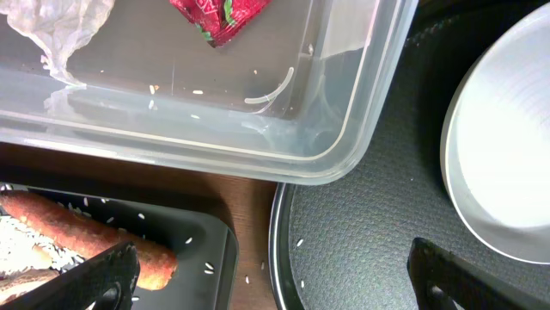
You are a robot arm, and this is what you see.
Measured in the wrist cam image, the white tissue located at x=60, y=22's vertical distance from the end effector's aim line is 7 cm up.
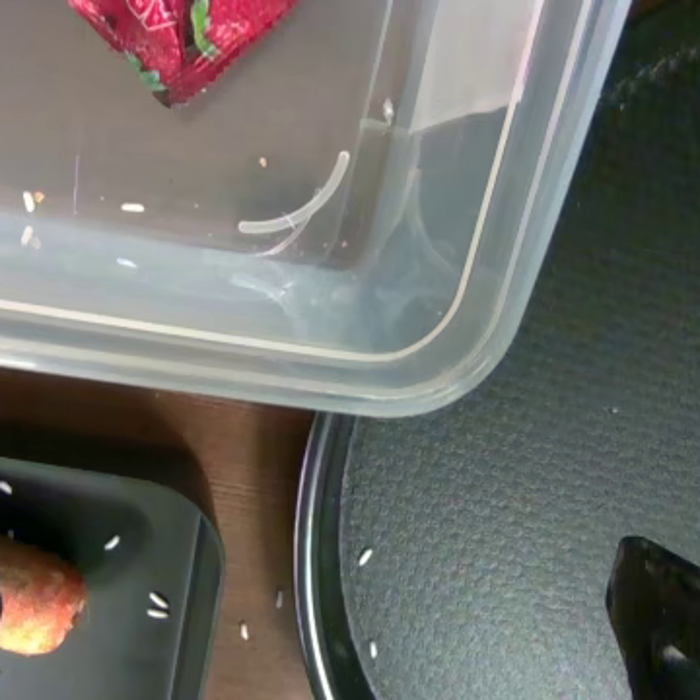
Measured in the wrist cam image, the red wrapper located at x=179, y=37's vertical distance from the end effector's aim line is 7 cm up.
